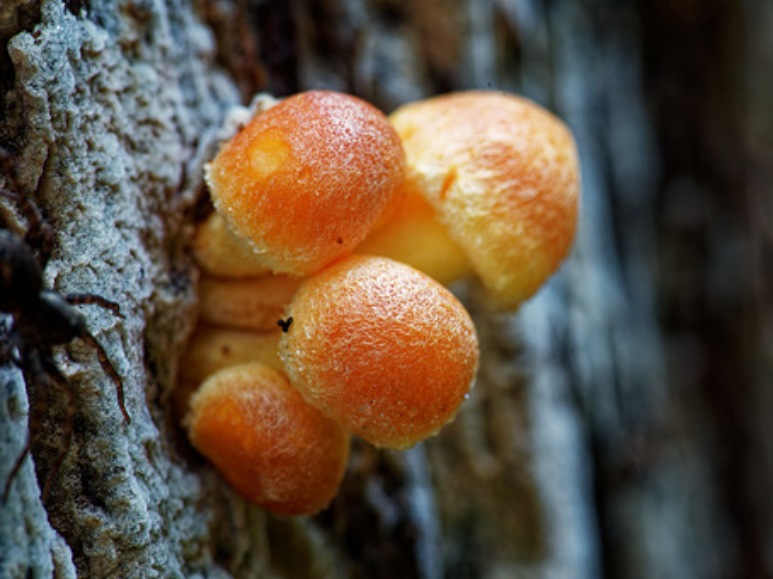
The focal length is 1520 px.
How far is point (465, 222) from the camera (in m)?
0.122
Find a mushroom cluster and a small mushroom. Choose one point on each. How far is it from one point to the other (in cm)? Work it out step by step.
Mushroom cluster: at (361, 276), depth ≈ 11.4 cm
Small mushroom: at (484, 193), depth ≈ 12.2 cm
Difference across the image ≈ 1.1 cm
Depth difference = 12.2 - 11.4 = 0.8 cm
Total distance = √(difference across the image² + depth difference²) = √(1.1² + 0.8²) = 1.4 cm
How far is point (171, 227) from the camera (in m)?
0.126
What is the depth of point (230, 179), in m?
0.115
